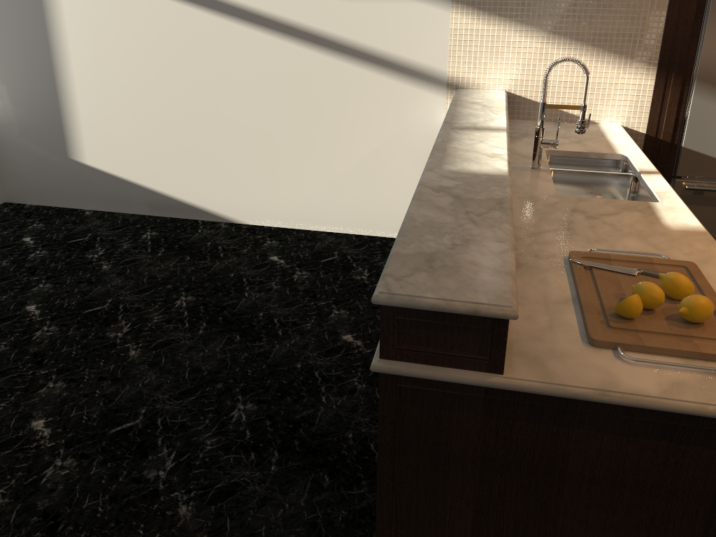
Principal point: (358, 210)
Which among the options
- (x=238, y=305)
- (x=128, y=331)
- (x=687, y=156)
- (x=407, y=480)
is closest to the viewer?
(x=407, y=480)

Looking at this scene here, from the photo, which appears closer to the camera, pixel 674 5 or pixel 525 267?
pixel 525 267

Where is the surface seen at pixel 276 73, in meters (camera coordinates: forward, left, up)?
(4.24, 0.56, 0.94)

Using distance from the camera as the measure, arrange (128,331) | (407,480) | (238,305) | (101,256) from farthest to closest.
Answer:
(101,256), (238,305), (128,331), (407,480)

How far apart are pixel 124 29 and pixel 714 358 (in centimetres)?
415

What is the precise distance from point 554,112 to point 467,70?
610 millimetres

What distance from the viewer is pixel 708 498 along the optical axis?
1446mm

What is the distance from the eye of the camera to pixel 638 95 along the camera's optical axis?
379 cm

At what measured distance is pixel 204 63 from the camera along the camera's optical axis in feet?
14.2

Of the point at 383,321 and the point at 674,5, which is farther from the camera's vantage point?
the point at 674,5

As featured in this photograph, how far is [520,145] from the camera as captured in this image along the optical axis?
3.38 meters

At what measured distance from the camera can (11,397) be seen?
2.76 metres

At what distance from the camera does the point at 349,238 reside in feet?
14.6

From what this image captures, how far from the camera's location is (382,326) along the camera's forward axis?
145cm

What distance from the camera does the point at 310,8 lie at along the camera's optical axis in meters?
4.04

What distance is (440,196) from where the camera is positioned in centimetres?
203

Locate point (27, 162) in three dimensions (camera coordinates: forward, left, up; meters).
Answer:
(4.93, 2.64, 0.38)

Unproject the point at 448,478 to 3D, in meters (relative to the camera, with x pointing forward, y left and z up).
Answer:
(1.59, -0.23, -0.69)

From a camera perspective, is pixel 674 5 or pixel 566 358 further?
pixel 674 5

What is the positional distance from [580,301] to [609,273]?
220mm

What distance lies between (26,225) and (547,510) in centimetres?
432

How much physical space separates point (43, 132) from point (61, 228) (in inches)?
31.6

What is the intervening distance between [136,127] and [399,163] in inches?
78.4
